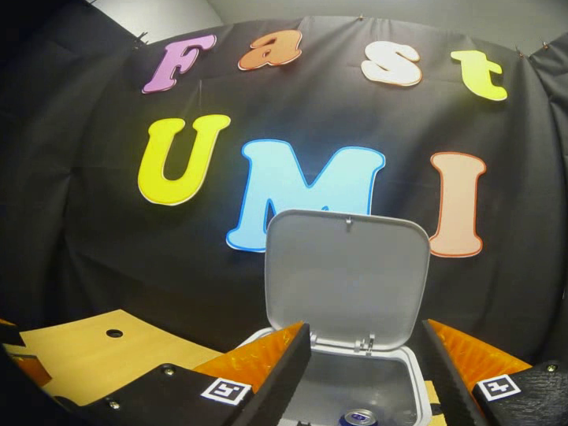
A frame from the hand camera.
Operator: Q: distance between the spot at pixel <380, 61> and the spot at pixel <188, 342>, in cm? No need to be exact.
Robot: Somewhere around 104 centimetres.
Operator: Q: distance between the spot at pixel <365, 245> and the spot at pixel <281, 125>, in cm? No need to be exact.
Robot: Somewhere around 45 centimetres.
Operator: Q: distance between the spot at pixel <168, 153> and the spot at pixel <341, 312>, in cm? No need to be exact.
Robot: Somewhere around 63 centimetres.
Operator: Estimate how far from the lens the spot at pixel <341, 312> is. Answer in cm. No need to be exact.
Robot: Approximately 27 centimetres.
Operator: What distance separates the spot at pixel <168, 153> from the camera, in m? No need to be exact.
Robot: Roughly 0.64 metres from the viewpoint.
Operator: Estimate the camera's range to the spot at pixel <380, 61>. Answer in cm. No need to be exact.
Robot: The camera is 57 centimetres from the spot at pixel <380, 61>.
